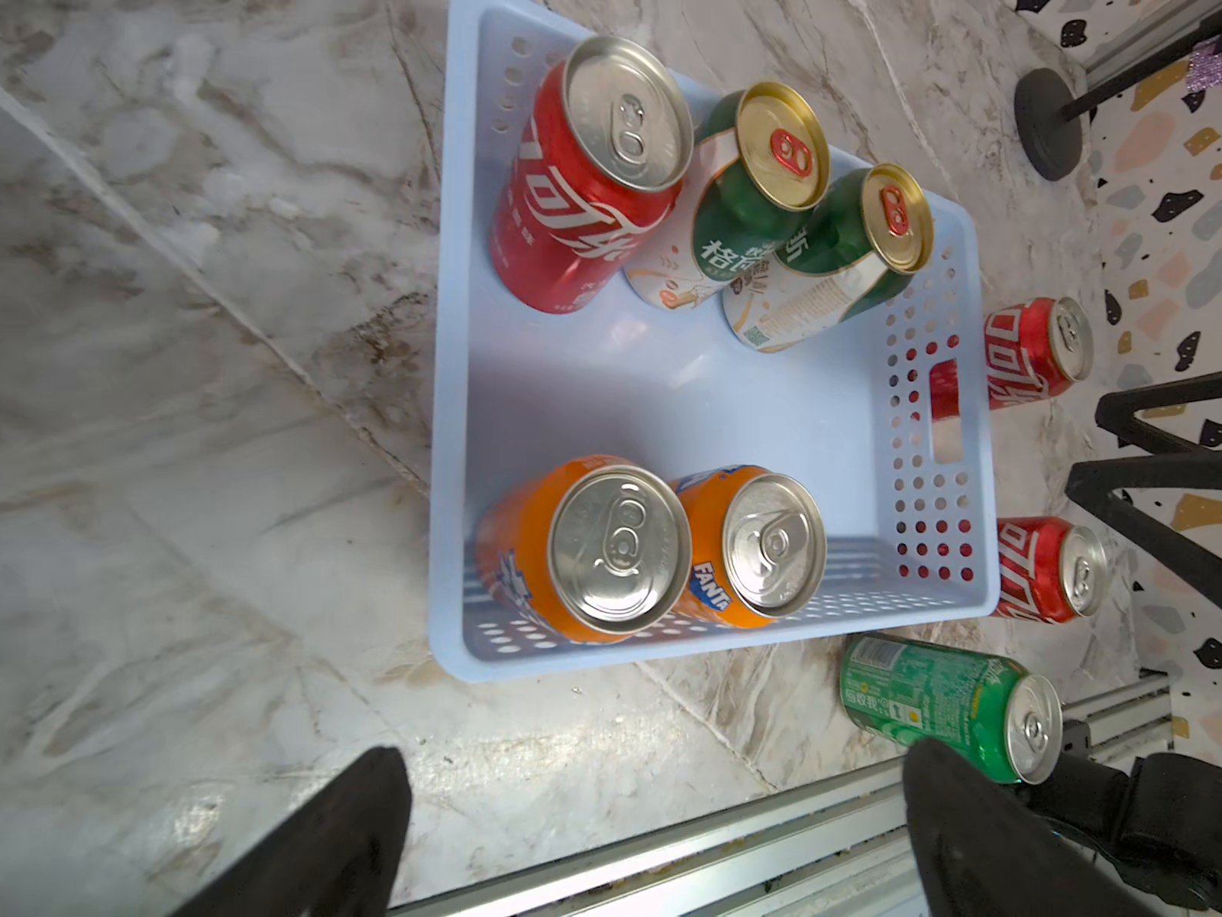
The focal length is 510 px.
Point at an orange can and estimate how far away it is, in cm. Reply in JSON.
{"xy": [583, 542], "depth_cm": 16.9}
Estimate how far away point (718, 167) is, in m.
0.221
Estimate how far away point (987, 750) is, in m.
0.278
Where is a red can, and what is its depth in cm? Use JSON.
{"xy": [604, 154], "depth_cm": 18.3}
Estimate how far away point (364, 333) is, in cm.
24.4
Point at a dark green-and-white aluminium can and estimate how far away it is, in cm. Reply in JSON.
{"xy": [965, 698], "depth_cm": 28.9}
